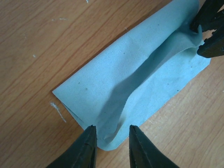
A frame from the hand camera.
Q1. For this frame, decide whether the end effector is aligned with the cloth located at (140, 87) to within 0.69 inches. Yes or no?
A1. No

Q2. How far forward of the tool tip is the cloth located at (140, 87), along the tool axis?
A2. Roughly 29 millimetres ahead of the tips.

